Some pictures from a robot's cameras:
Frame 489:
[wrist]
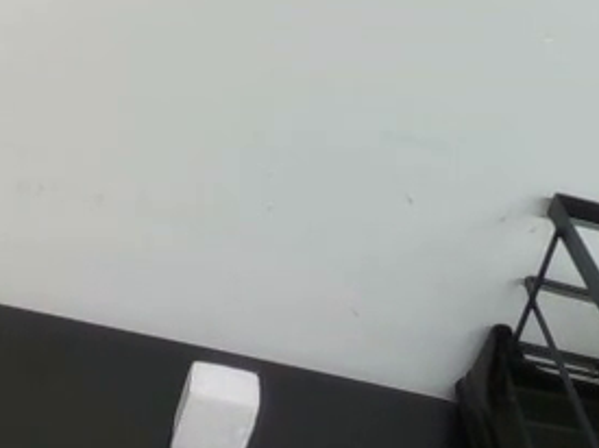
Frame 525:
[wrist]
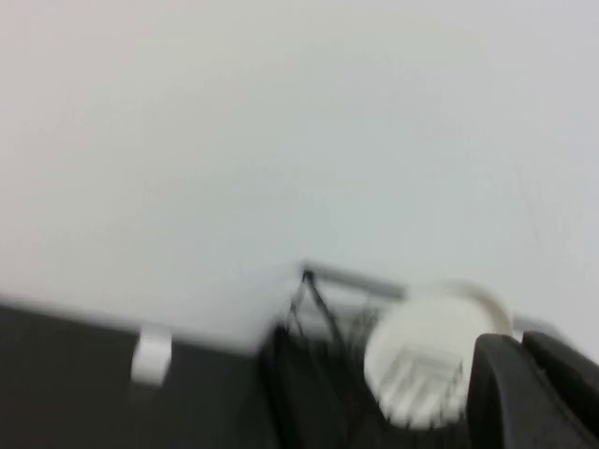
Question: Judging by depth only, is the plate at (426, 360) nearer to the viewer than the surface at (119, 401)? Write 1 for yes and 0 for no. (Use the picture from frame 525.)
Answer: 0

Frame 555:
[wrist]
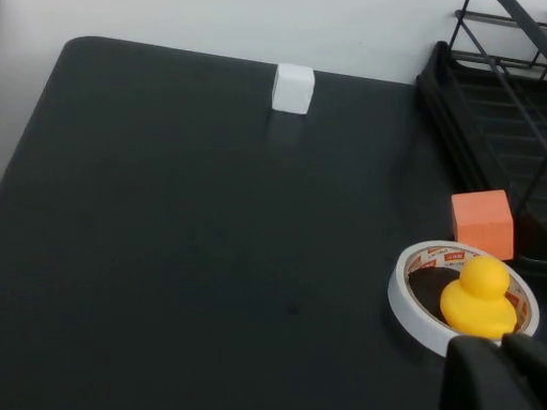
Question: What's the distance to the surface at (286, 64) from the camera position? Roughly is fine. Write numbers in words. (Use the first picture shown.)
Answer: twenty-eight inches

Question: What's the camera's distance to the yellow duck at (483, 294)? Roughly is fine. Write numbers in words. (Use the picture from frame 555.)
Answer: seventeen inches

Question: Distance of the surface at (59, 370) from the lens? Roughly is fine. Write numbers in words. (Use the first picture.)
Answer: twenty-eight inches

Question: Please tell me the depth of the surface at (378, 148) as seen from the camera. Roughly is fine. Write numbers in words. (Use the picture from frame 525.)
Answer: twenty-eight inches

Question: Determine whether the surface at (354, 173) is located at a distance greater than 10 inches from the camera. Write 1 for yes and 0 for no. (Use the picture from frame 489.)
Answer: 1

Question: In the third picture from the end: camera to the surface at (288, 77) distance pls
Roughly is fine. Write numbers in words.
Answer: twenty-eight inches

